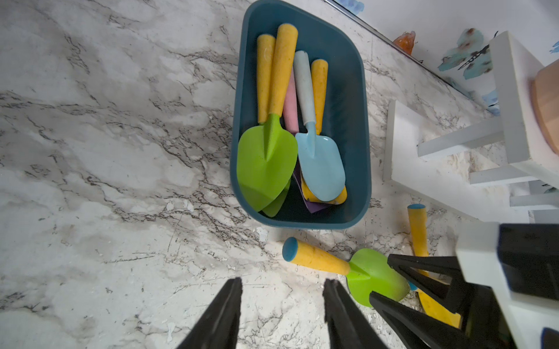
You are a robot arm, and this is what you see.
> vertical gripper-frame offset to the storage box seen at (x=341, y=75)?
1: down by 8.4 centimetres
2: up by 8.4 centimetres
2
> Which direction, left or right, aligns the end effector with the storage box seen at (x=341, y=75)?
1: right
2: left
1
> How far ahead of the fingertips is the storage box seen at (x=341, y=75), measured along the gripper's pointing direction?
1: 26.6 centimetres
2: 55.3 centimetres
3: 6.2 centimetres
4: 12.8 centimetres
1
